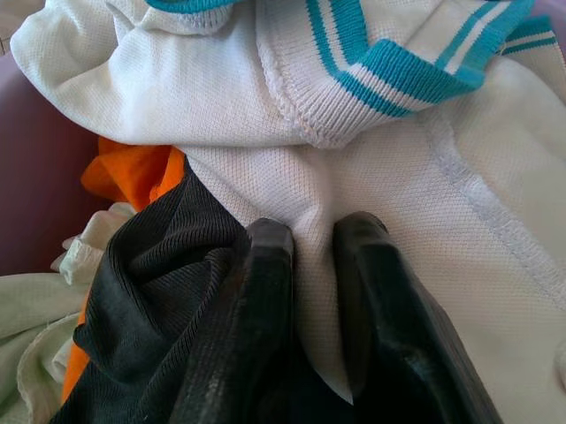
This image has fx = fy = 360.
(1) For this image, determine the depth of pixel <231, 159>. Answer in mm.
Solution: ~98 mm.
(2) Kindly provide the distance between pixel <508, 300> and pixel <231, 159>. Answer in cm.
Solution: ~8.3 cm.
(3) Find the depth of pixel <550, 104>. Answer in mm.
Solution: ~110 mm.
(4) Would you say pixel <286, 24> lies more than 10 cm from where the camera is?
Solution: No.
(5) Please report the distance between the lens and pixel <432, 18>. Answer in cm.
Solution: ~8.8 cm.
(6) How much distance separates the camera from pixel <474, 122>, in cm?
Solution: ~10.1 cm.
